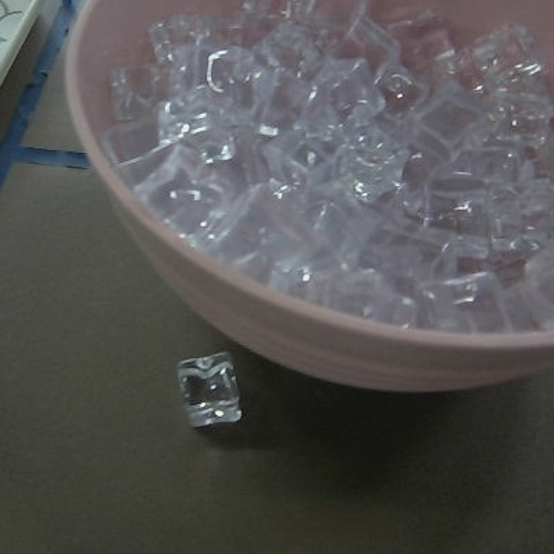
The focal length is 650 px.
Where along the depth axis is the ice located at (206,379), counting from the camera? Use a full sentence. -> In this image, the depth of the ice located at (206,379) is roughly 0.231 m.
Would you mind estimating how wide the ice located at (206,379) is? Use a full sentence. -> The span of the ice located at (206,379) from edge to edge is 0.020 m.
